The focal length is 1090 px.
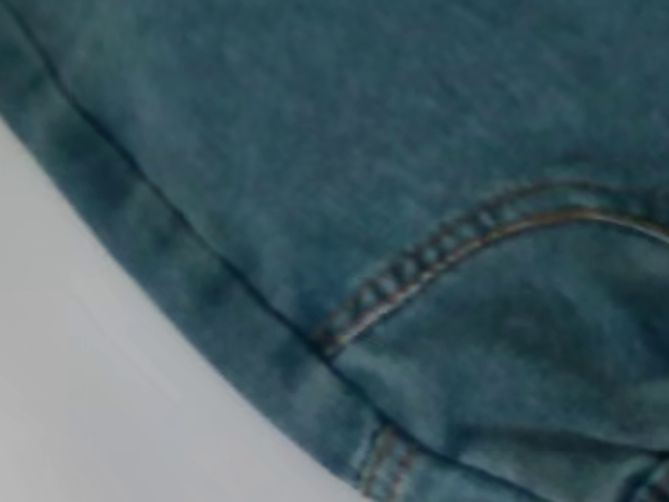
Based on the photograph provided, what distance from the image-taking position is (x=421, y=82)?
272 millimetres

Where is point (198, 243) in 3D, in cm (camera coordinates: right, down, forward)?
(-3.6, -0.2, 29.7)

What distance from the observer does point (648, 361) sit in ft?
0.810

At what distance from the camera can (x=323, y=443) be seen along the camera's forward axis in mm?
275

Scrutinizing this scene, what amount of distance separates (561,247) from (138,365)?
118 millimetres

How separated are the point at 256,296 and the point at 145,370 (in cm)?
3.7

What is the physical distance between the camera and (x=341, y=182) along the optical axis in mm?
277

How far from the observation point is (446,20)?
0.895 feet

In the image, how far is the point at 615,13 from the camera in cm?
25.7

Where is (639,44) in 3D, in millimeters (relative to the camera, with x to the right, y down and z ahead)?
(72, -49, 253)

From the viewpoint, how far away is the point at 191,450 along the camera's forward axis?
0.291m

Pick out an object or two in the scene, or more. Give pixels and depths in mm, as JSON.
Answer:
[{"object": "stitched pocket", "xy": [561, 227], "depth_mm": 259}]

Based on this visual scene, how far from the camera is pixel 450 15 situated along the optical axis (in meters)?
0.273

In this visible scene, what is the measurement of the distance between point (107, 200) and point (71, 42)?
0.049 m

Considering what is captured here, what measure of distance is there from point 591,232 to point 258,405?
0.310 ft
